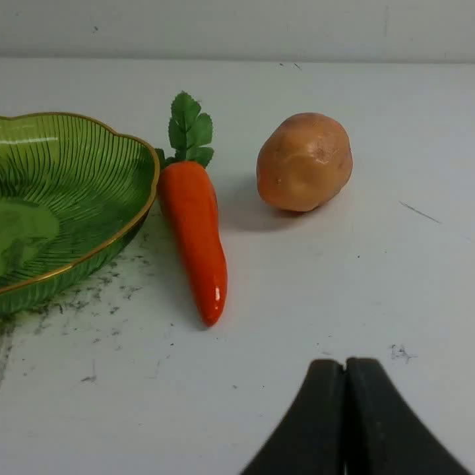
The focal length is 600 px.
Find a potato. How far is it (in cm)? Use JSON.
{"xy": [304, 162], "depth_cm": 41.0}
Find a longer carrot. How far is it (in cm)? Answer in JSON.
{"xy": [196, 224], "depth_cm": 38.2}
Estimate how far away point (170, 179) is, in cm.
41.2
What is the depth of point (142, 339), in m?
0.334
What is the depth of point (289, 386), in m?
0.308
